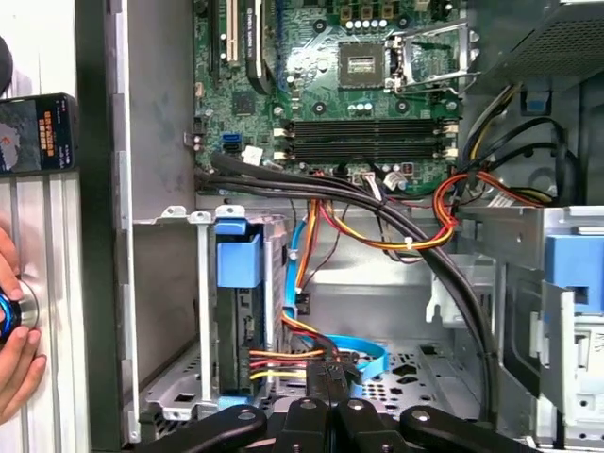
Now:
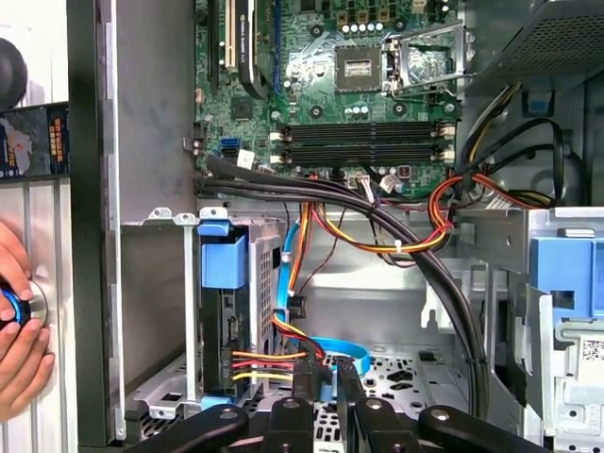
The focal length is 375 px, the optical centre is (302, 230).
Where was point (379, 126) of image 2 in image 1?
[383, 123]
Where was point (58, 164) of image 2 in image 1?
[48, 159]
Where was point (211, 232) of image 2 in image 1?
[229, 231]
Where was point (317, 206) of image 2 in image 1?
[325, 203]
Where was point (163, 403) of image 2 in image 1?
[178, 404]
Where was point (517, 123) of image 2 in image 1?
[517, 121]
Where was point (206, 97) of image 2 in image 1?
[206, 91]
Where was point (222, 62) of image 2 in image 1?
[223, 56]
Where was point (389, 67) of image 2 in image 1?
[392, 64]
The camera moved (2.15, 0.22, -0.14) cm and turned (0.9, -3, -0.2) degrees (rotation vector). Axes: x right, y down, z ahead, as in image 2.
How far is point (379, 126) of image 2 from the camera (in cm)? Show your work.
Same point in image 1: (383, 123)
Lens distortion: small
With the camera's turn undone = (383, 123) rotated by (-0.9, 3, 0.2) degrees = (404, 128)
Parallax in x = 404 - 379 = 25 px
Pixels from centre = 404 - 302 = 102 px
Depth = (focal length × move right - pixels from centre × move ahead) / parallax = (375 × 2.15 - 102 × (-0.14)) / 25 = (806.25 - (-14.28)) / 25 = 820.53 / 25 = 32.8 cm
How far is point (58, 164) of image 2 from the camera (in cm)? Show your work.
Same point in image 1: (48, 159)
Lens distortion: small
With the camera's turn undone = (48, 159) rotated by (-0.9, 3, 0.2) degrees = (77, 166)
Parallax in x = 77 - 58 = 19 px
Pixels from centre = 77 - 302 = -225 px
Depth = (focal length × move right - pixels from centre × move ahead) / parallax = (375 × 2.15 - (-225) × (-0.14)) / 19 = (806.25 - 31.5) / 19 = 774.75 / 19 = 40.8 cm
